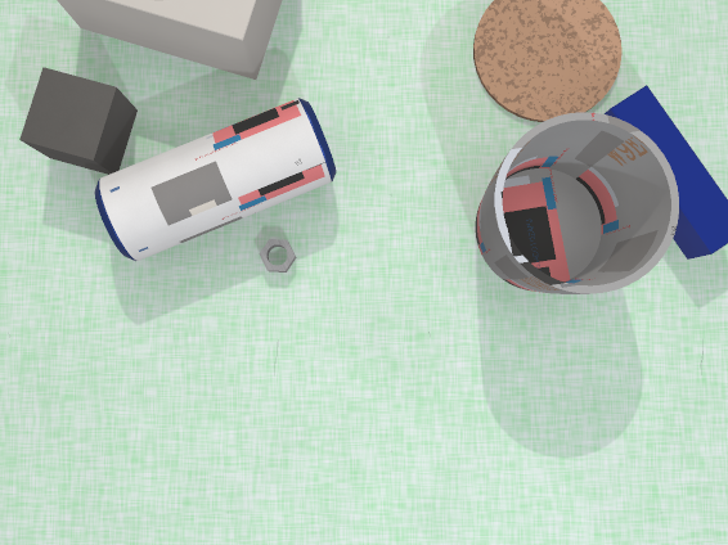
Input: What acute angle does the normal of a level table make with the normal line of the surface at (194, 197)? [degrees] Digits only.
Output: 24
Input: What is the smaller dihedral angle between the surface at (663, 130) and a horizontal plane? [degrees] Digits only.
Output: 0
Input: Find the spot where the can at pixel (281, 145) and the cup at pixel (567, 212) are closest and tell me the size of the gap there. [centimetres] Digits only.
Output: 8.7
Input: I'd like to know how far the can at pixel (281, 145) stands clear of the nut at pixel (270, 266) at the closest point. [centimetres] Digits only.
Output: 1.8
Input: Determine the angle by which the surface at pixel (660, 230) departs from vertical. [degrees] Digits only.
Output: 3
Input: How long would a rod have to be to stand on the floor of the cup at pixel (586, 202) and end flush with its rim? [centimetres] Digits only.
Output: 8.5
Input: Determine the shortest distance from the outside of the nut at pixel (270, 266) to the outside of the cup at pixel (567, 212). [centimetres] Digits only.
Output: 11.1
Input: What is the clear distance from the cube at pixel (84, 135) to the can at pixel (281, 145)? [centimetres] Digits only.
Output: 0.7
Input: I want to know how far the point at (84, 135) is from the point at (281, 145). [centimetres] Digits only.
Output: 11.5
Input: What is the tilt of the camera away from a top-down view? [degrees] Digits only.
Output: 5
